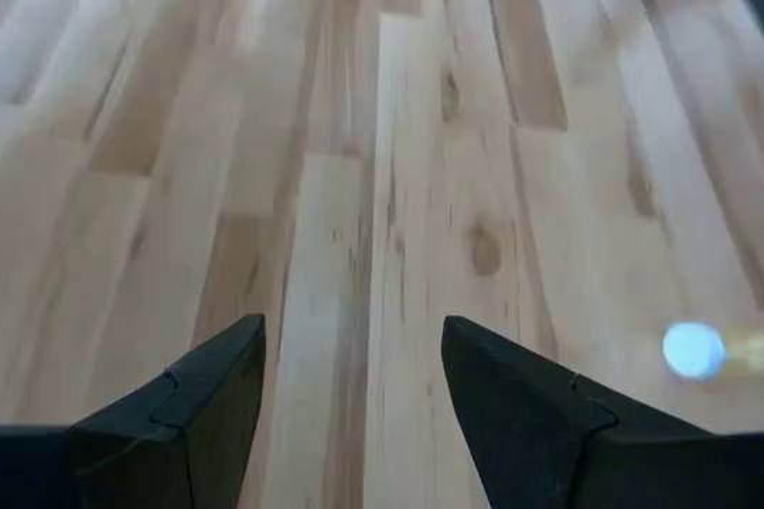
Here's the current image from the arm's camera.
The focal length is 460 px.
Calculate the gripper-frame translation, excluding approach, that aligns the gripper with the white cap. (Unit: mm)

Right by 174 mm; down by 61 mm

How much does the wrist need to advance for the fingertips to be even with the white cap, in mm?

100 mm

